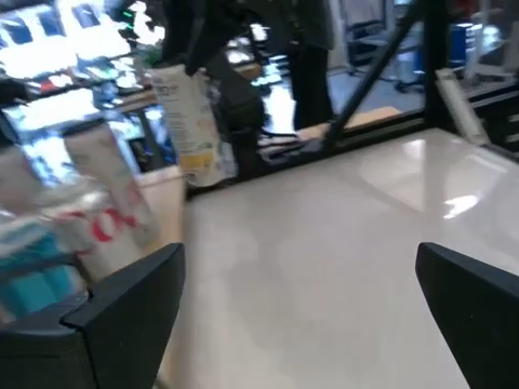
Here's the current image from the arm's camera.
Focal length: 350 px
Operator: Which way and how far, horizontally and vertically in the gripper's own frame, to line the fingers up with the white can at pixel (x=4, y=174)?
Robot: left by 0.292 meters, down by 0.047 meters
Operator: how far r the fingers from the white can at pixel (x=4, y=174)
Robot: 0.391 meters
